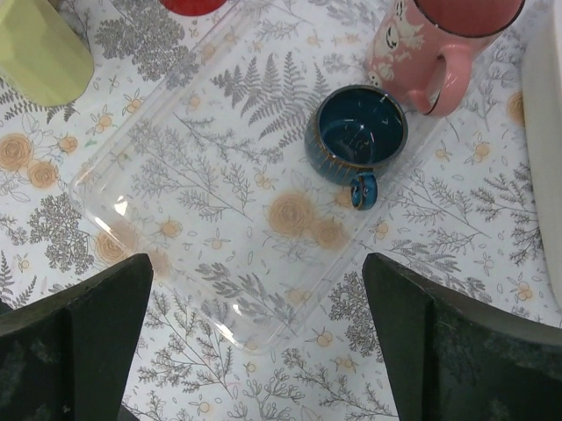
If the photo were rotated 360 degrees, which side would the pink mug at pixel [435, 34] end up on, left or right?
Answer: Right.
If someone wants the gripper to touch the dark blue mug at pixel [357, 124], which way, right or left, should they move it in the camera's view?
Answer: Right.
In top-left-origin pixel coordinates, would checking whether the y of the dark blue mug at pixel [357, 124] exceeds the y of the pink mug at pixel [435, 34] return true?
Answer: Yes.
Looking at this photo's reflection in a mirror, which side of the picture is the pink mug at pixel [435, 34] on, right or left?
Answer: Left.
